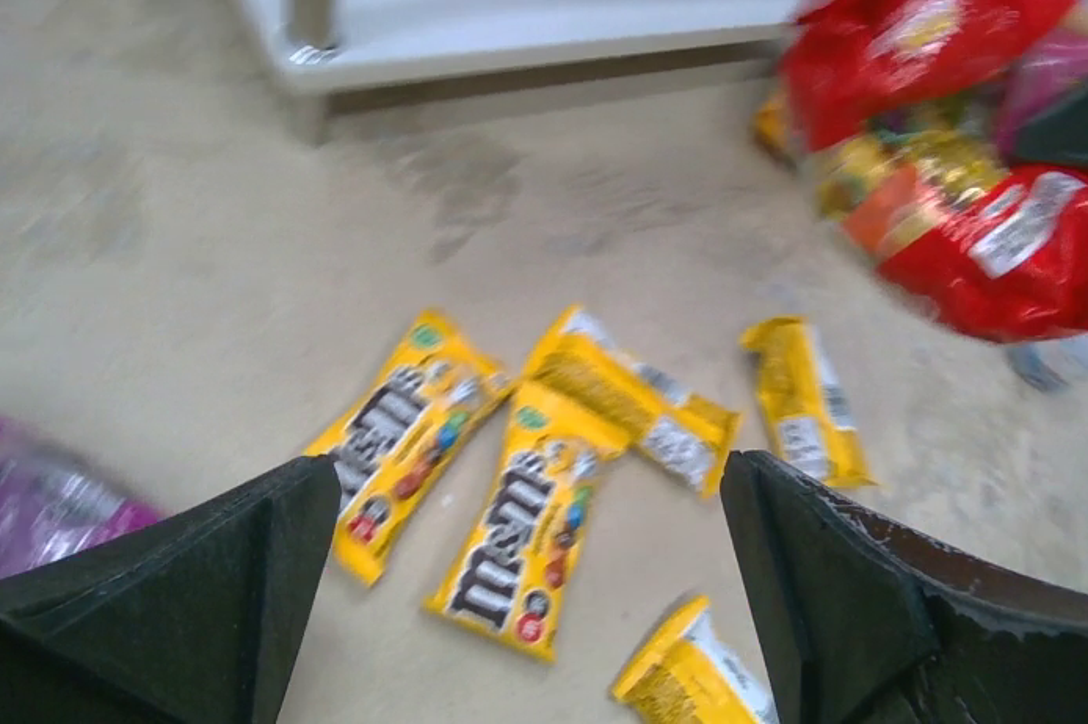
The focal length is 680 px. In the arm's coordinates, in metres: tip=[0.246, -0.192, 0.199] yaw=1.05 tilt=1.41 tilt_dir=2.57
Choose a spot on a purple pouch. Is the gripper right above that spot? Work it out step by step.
Purple pouch: pixel (1068, 54)
Spot straight below the gripper: (411, 624)
Error right in the image ~ 0.165 m
Error up in the image ~ 0.148 m
Image right, in the arm's axes = (cos(yaw), sin(yaw)) = (cos(1.05), sin(1.05)) = (0.498, 0.867)
Image up, in the arm's axes = (-sin(yaw), cos(yaw)) = (-0.867, 0.498)
Move = error right * image right + error up * image up = 0.165 * (0.498, 0.867) + 0.148 * (-0.867, 0.498) = (-0.046, 0.217) m
Goal = tip + move = (0.246, -0.192) + (-0.046, 0.217) = (0.200, 0.025) m
Distance to move = sqrt((-0.046)**2 + 0.217**2) = 0.222 m
Lined up (within 0.02 m)? 0.222 >= 0.02, so no
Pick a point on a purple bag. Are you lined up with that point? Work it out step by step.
Purple bag: pixel (7, 505)
Spot straight below the gripper: (411, 624)
Error right in the image ~ -0.141 m
Error up in the image ~ 0.015 m
Image right, in the arm's axes = (cos(yaw), sin(yaw)) = (cos(1.05), sin(1.05)) = (0.498, 0.867)
Image up, in the arm's axes = (-sin(yaw), cos(yaw)) = (-0.867, 0.498)
Move = error right * image right + error up * image up = -0.141 * (0.498, 0.867) + 0.015 * (-0.867, 0.498) = (-0.083, -0.115) m
Goal = tip + move = (0.246, -0.192) + (-0.083, -0.115) = (0.163, -0.307) m
Distance to move = sqrt((-0.083)**2 + (-0.115)**2) = 0.142 m
Lined up (within 0.02 m)? 0.142 >= 0.02, so no
